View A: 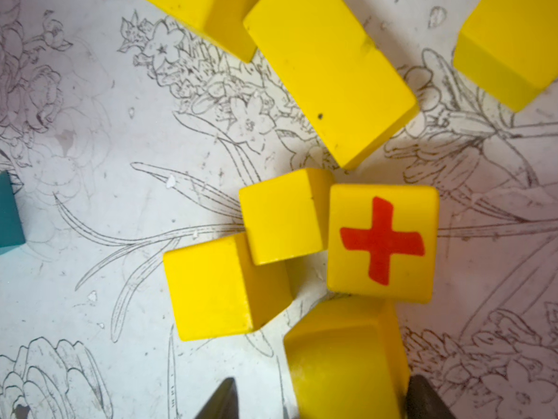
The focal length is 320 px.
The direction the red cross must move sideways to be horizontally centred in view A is left.
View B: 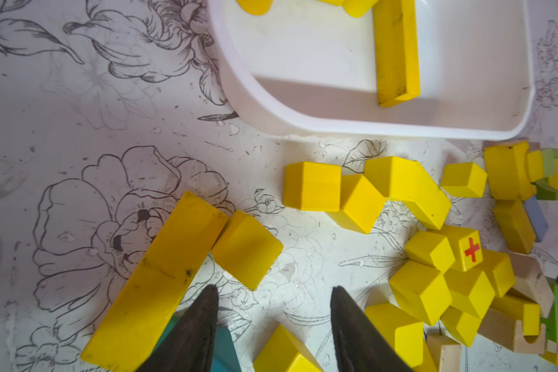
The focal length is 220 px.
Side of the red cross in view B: right.
